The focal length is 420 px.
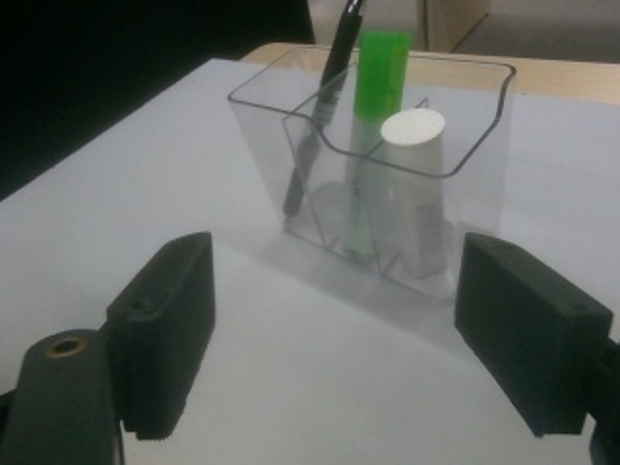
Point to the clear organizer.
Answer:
(382, 185)

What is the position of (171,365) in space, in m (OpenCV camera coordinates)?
(-0.023, 0.022, 0.070)

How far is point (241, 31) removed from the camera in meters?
1.266

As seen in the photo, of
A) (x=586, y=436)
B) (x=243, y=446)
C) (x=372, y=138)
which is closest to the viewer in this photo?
(x=586, y=436)

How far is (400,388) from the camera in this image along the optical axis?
19.7cm

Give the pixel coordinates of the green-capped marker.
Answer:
[372,126]

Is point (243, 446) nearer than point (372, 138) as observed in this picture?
Yes

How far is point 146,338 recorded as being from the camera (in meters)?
0.065

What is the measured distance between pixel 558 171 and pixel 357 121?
0.144 meters

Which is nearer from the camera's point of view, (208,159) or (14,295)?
(14,295)

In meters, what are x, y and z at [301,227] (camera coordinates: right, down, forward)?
(-0.006, -0.003, 0.269)

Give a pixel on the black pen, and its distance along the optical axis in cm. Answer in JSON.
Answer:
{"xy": [324, 107], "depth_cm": 22.3}

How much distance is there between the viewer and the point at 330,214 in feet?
0.760

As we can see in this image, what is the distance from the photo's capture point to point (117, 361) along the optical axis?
6.6cm

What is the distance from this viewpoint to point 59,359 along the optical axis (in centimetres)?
6.0

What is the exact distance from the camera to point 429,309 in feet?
0.729

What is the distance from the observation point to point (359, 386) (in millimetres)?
202

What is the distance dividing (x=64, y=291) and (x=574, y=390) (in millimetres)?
319

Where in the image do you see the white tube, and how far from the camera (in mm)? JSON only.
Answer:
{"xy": [415, 185], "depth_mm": 170}

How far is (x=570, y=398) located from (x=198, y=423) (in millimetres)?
181
